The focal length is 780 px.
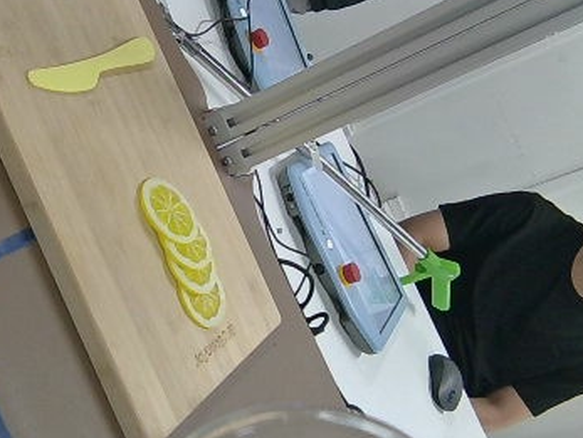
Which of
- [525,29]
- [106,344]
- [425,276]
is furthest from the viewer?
[425,276]

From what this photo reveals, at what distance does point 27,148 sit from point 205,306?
0.190m

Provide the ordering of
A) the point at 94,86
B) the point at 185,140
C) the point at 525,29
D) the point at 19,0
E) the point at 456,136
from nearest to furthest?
1. the point at 19,0
2. the point at 94,86
3. the point at 525,29
4. the point at 185,140
5. the point at 456,136

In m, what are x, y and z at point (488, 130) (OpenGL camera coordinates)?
(0.634, 0.291, -2.570)

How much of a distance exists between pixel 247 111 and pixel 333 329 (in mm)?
460

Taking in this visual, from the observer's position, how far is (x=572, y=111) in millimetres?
2473

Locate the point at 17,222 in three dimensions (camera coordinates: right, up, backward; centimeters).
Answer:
(-17.5, -0.2, -48.5)

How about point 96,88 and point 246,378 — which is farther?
point 246,378

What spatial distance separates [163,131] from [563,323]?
1296 millimetres

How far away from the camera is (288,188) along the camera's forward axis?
1098 mm

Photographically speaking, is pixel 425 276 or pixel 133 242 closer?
pixel 133 242

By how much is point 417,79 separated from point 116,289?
1.035 ft

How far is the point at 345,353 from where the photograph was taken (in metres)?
1.100

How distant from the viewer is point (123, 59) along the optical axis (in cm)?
61.9

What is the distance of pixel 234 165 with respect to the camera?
73.7 cm

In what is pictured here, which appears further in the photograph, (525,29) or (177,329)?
(525,29)

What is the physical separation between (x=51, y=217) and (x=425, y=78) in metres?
0.342

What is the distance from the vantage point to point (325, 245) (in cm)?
109.8

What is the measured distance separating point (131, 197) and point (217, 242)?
0.359ft

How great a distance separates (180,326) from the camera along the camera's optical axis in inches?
22.49

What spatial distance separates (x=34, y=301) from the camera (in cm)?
47.6

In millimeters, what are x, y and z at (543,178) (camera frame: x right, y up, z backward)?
(802, 131, -2558)

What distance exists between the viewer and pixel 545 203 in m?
1.756
